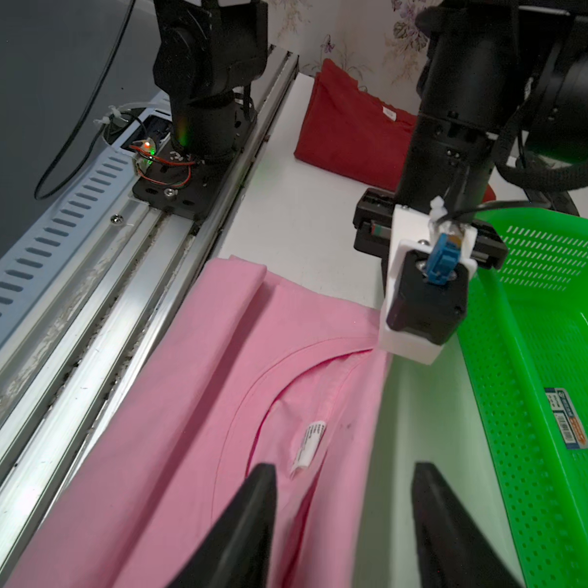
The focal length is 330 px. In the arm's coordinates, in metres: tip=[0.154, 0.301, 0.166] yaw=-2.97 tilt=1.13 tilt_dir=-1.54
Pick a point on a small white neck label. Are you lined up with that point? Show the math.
Small white neck label: pixel (311, 443)
Going straight down, the gripper lands at: (268, 523)
Offset right in the image ≈ 0.022 m
Offset up in the image ≈ 0.043 m
Image right, in the arm's axes = (cos(yaw), sin(yaw)) = (cos(-2.97), sin(-2.97)) = (-0.985, -0.171)
Image up, in the arm's axes = (-sin(yaw), cos(yaw)) = (0.171, -0.985)
Move = offset right · image right + offset up · image up = 0.022 · (-0.985, -0.171) + 0.043 · (0.171, -0.985) = (-0.014, -0.046) m
New position = tip + move = (0.154, 0.301) + (-0.014, -0.046) = (0.140, 0.255) m
Length of the move = √((-0.014)² + (-0.046)²) = 0.048 m
Lined up (within 0.02 m)? 0.048 ≥ 0.02, so no
